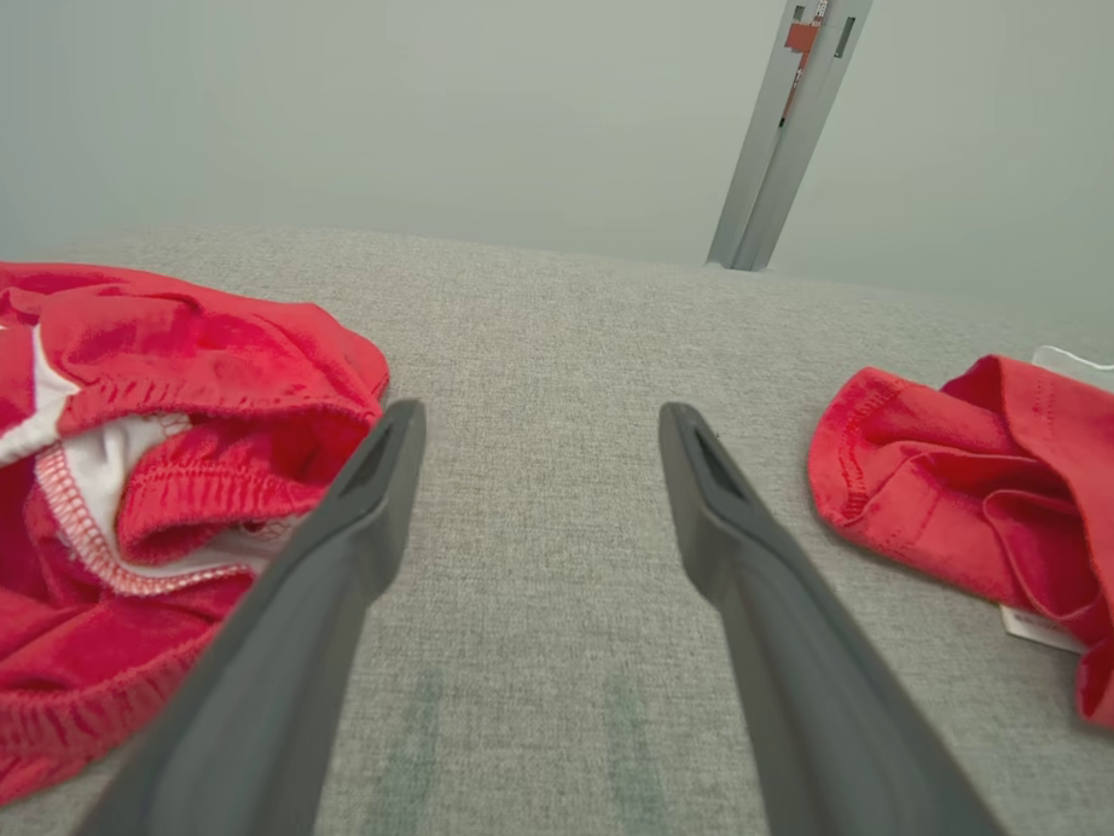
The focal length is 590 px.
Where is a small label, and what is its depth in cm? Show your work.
Position in the image: (1025, 623)
Edge pixels: (1002, 618), (1077, 640)
Span in the image = √((1077 − 1002)² + (640 − 618)²) = 78 px
True span ≈ 2.4 cm
Depth = focal length × true span / span in the image = 590 × 2.4 / 78 = 18.2 cm
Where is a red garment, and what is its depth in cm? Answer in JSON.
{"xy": [74, 440], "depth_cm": 13.4}
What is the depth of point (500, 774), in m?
0.13
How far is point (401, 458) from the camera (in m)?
0.09
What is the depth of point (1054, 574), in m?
0.18
